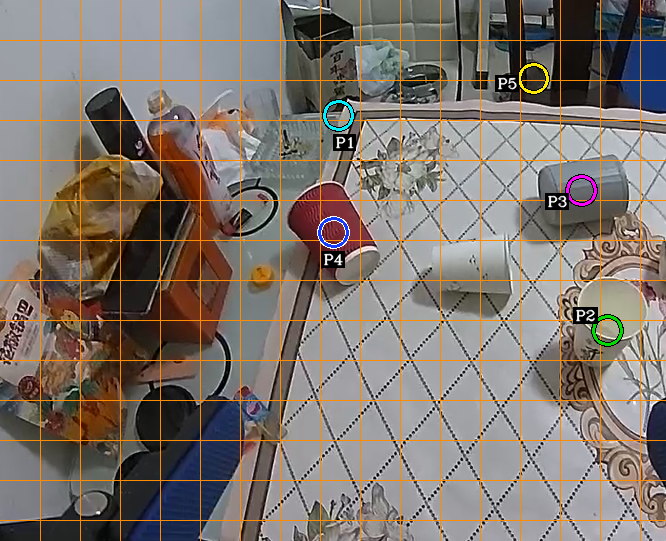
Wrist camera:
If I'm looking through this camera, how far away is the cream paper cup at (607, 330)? approx. 0.42 meters
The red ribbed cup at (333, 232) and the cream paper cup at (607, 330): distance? approx. 0.33 meters
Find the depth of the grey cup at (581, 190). approx. 0.53 meters
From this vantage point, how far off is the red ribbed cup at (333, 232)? approx. 0.58 meters
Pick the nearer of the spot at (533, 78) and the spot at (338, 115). the spot at (338, 115)
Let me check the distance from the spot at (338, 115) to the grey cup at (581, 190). approx. 0.45 meters
